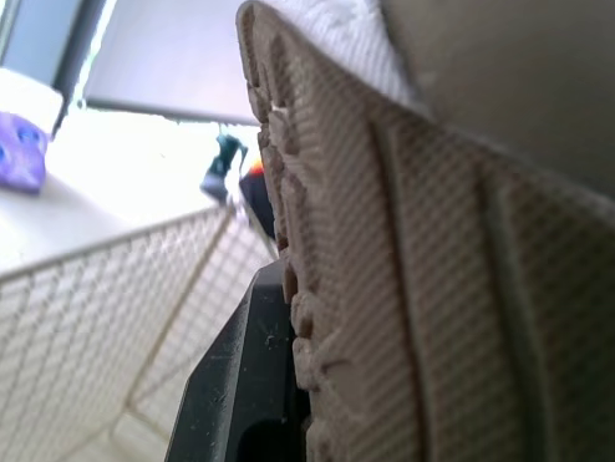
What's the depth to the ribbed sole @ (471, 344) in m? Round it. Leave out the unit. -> 0.05
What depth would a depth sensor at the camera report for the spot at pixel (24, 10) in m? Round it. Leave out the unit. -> 0.94
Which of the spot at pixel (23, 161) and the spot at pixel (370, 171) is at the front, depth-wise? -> spot at pixel (370, 171)
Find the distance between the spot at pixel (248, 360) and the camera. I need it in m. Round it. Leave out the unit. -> 0.07
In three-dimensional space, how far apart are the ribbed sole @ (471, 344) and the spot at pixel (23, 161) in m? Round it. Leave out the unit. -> 0.63
